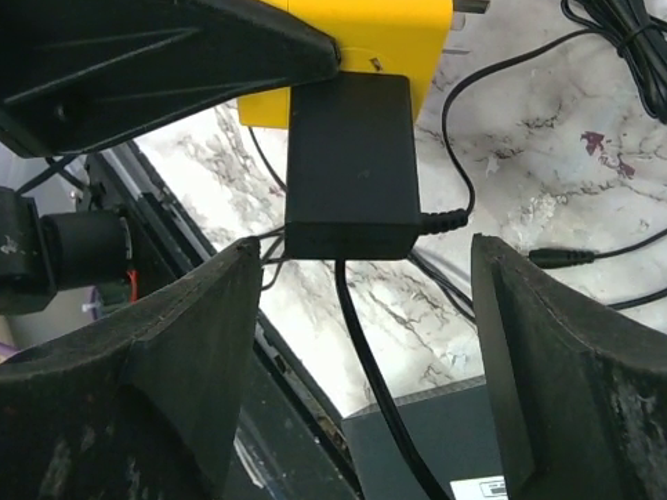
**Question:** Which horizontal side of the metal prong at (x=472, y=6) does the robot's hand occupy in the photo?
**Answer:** left

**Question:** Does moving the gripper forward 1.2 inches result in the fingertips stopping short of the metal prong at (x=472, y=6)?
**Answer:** yep

